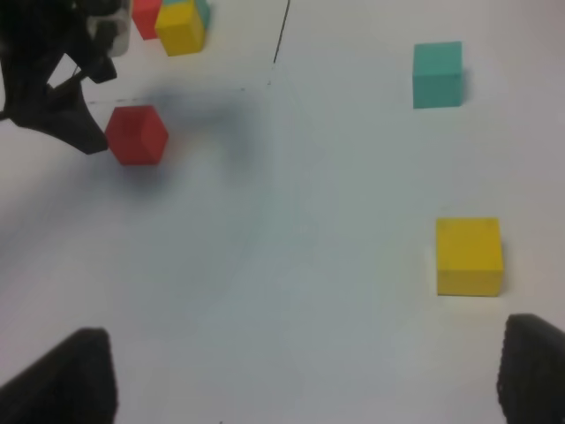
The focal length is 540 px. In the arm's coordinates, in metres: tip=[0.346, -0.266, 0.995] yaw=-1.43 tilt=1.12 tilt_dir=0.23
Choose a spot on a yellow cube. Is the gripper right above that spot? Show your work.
Yellow cube: pixel (470, 255)
Where the gripper would land: below the picture
Gap right in the picture ≈ 0.091 m
Gap up in the picture ≈ 0.142 m
Picture right, in the arm's axes = (cos(yaw), sin(yaw)) = (cos(-1.43), sin(-1.43)) = (0.140, -0.990)
Picture up, in the arm's axes = (-sin(yaw), cos(yaw)) = (0.990, 0.140)
Move = gap right * picture right + gap up * picture up = 0.091 * (0.140, -0.990) + 0.142 * (0.990, 0.140) = (0.153, -0.070) m
New position = tip + move = (0.346, -0.266) + (0.153, -0.070) = (0.499, -0.336) m
Distance to move = sqrt(0.153^2 + (-0.070)^2) = 0.168 m
Lined up (within 0.02 m)? 0.168 >= 0.02, so no
